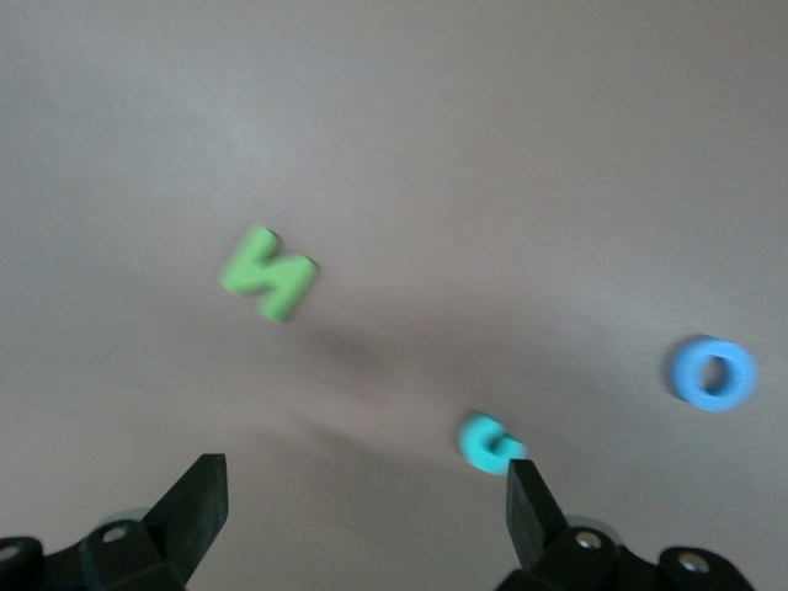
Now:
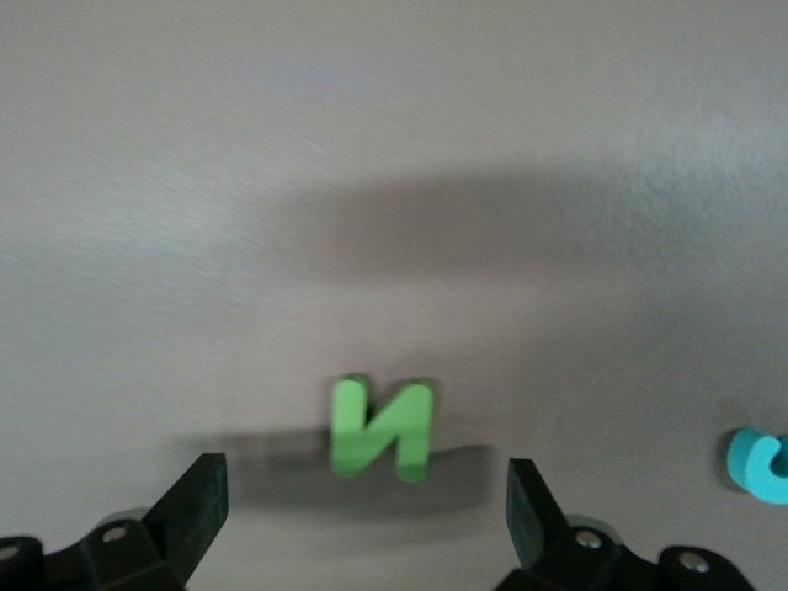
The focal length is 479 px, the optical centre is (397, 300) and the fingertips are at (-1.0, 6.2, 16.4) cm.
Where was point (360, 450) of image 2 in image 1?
[244, 276]
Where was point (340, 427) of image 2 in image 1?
[240, 253]
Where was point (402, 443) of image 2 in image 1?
[277, 292]
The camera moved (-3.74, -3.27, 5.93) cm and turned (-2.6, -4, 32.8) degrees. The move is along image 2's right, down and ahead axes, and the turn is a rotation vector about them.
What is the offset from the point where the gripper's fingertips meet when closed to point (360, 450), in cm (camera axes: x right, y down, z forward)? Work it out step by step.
Same point in image 1: (244, 276)
Lens distortion: small
With the camera's turn undone = (244, 276) rotated by (2.6, 4, -32.8) degrees = (284, 332)
Shift in y = 332 − 450 = -118 px
Pixels from centre = 332 − 300 = 32 px
Depth = (focal length × move down − pixels from centre × move ahead) ÷ shift = (479 × (-3.27) − 32 × 5.93) ÷ (-118) = (-1566.33 − 189.76) ÷ (-118) = -1756.09 ÷ (-118) = 14.9 cm
Right of the camera = (x − centre x) × depth ÷ focal length = (360 − 397) × 14.9 ÷ 479 = -1.2 cm
Down from the camera = (y − centre y) × depth ÷ focal length = (450 − 300) × 14.9 ÷ 479 = 4.7 cm
Offset = (right, down, depth) − fingertips = (-1.2, 4.7, 14.9) − (-1.0, 6.2, 16.4) = (-0.2, -1.5, -1.5) cm
Between the fingers? maybe
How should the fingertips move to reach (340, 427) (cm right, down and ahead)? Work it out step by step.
Same point in image 1: (240, 253)
Lens distortion: small
With the camera's turn undone = (240, 253) rotated by (2.6, 4, -32.8) degrees = (268, 315)
Shift in y = 315 − 427 = -112 px
Pixels from centre = 315 − 300 = 15 px
Depth = (focal length × move down − pixels from centre × move ahead) ÷ shift = (479 × (-3.27) − 15 × 5.93) ÷ (-112) = (-1566.33 − 88.95) ÷ (-112) = -1655.28 ÷ (-112) = 14.8 cm
Right of the camera = (x − centre x) × depth ÷ focal length = (340 − 397) × 14.8 ÷ 479 = -1.8 cm
Down from the camera = (y − centre y) × depth ÷ focal length = (427 − 300) × 14.8 ÷ 479 = 3.9 cm
Offset = (right, down, depth) − fingertips = (-1.8, 3.9, 14.8) − (-1.0, 6.2, 16.4) = (-0.8, -2.3, -1.6) cm
Between the fingers? no
